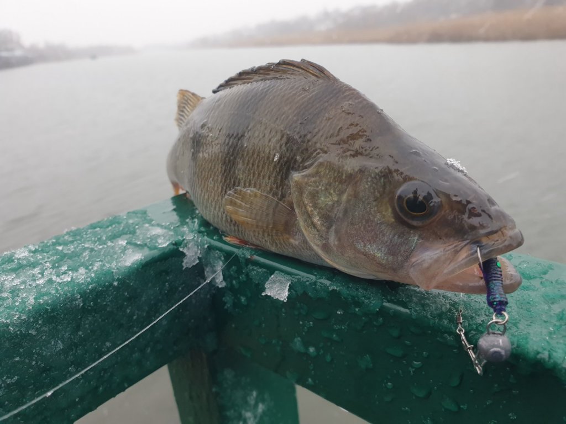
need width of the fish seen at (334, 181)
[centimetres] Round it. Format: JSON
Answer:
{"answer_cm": 7}
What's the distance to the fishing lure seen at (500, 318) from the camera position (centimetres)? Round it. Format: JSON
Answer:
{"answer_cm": 21}
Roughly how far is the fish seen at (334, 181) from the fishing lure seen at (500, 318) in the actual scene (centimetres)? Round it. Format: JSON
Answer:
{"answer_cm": 9}
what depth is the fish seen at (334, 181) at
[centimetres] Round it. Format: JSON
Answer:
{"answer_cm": 25}
